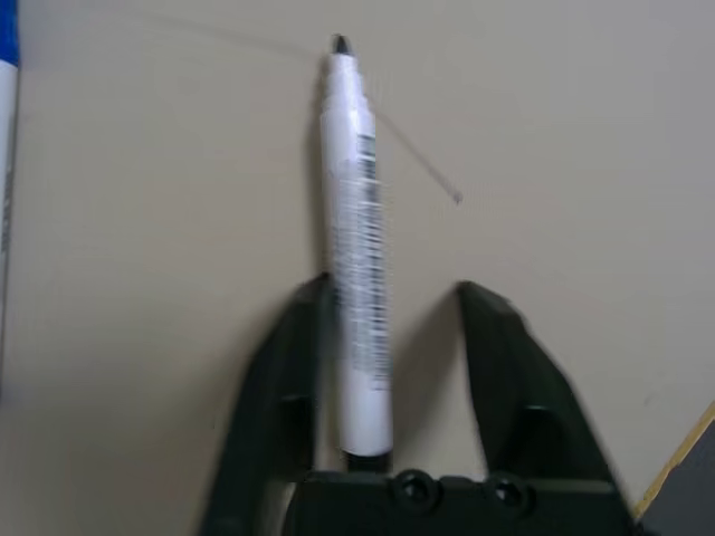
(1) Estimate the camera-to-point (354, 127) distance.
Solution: 11.5 cm
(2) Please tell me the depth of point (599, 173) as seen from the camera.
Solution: 12.0 cm
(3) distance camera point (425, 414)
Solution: 12.9 cm
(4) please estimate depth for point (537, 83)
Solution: 11.8 cm
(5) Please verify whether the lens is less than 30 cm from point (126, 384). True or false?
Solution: true
